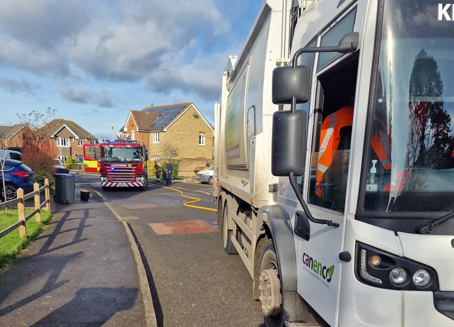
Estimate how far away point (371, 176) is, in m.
1.98
